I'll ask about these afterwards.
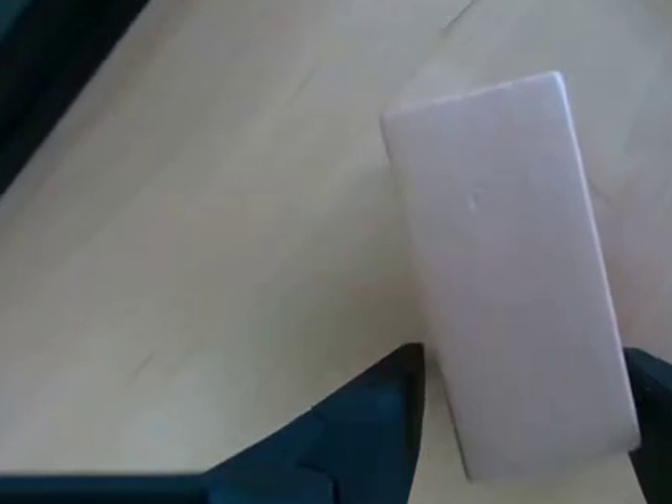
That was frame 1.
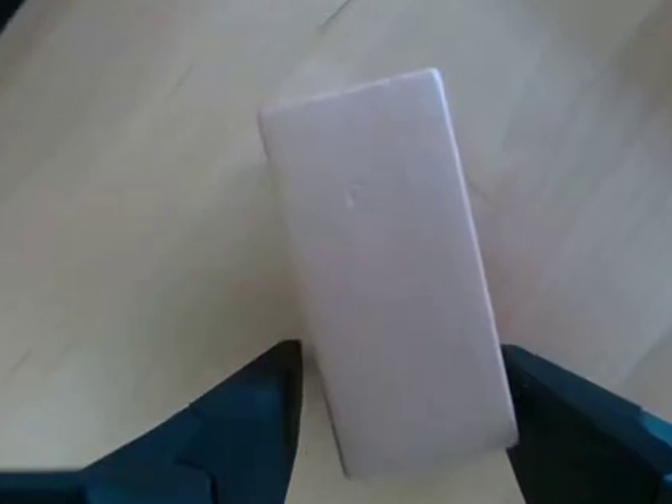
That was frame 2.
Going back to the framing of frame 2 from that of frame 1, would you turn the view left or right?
right
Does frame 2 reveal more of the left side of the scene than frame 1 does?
no
